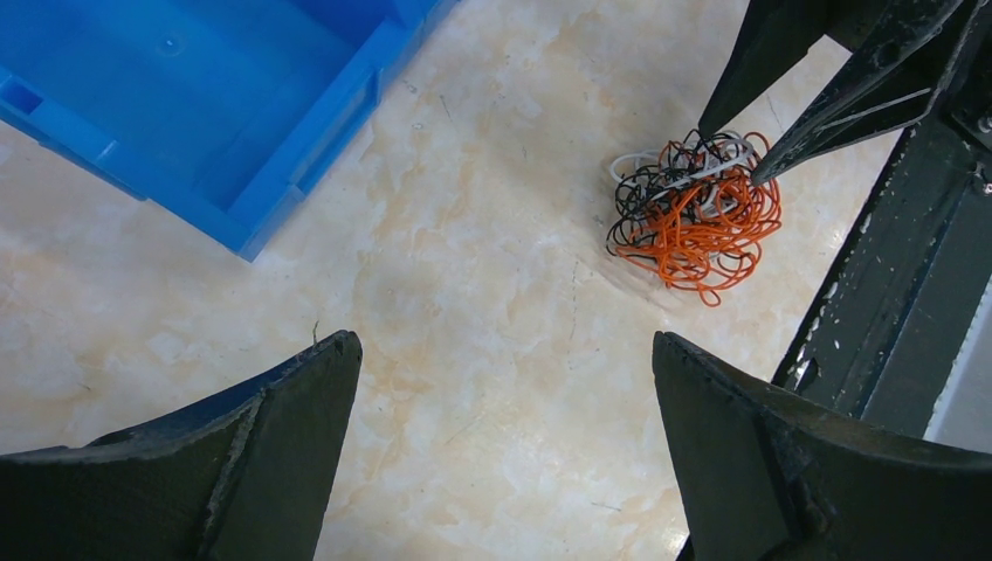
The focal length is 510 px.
Question: If the hand keeps moving straight where it points, how far until the fingertips are level with the blue plastic three-compartment bin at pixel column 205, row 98? Tell me briefly.
Answer: Around 17.6 cm forward.

Question: Where is the blue plastic three-compartment bin left-right relative to the gripper fingers, and how far? Tell me briefly.
Answer: Best guess: 16.7 cm left.

